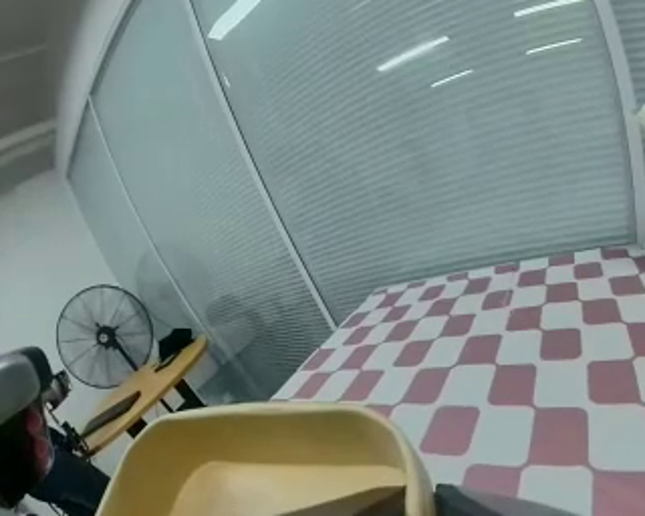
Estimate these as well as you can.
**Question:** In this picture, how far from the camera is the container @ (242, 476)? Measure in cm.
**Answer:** 14.3 cm

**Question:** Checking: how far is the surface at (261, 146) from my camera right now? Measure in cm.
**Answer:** 109.7 cm

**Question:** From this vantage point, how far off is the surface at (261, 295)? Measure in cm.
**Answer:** 144.9 cm

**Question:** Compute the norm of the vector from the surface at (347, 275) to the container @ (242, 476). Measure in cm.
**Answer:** 95.9 cm

